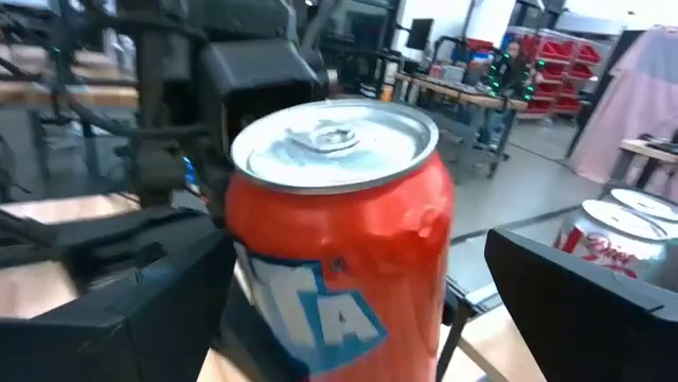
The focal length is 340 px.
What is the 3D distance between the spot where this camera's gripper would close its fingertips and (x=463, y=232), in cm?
246.9

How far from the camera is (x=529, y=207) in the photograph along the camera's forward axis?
2952 millimetres

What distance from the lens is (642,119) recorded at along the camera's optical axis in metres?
3.28

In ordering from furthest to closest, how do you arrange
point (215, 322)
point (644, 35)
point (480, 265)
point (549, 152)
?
point (549, 152)
point (644, 35)
point (480, 265)
point (215, 322)

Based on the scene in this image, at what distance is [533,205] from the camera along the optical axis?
3015mm

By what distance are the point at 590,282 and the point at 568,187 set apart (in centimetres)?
425.0

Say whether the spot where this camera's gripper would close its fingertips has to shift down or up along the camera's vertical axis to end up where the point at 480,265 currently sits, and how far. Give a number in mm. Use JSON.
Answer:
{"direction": "down", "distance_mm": 462}

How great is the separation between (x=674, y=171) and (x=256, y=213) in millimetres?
3269

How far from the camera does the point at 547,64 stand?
16.946ft

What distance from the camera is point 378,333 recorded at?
92mm

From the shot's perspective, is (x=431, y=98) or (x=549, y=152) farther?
(x=549, y=152)

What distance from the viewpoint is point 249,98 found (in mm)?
146

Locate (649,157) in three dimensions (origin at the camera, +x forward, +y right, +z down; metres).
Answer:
(2.281, 2.094, -0.198)

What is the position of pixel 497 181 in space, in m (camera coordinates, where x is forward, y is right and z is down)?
(3.417, 1.594, -0.053)

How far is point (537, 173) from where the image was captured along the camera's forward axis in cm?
383.9

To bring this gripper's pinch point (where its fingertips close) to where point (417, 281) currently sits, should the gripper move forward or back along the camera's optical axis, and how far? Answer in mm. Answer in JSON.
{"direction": "back", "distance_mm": 21}

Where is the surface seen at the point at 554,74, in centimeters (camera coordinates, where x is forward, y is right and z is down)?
(524.7, 334.3, -172.7)

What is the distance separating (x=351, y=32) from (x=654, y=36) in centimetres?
312.1

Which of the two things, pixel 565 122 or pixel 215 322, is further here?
pixel 565 122

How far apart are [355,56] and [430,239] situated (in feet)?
16.07

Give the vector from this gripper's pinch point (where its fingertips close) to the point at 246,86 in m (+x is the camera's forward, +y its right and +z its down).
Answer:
(0.033, -0.048, -0.060)

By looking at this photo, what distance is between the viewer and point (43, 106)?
1.17 meters

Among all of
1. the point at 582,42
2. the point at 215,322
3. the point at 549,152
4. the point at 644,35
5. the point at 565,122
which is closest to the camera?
the point at 215,322

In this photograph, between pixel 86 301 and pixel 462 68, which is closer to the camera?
pixel 86 301

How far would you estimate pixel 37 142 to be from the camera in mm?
1811

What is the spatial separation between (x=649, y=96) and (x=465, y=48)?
1754 mm
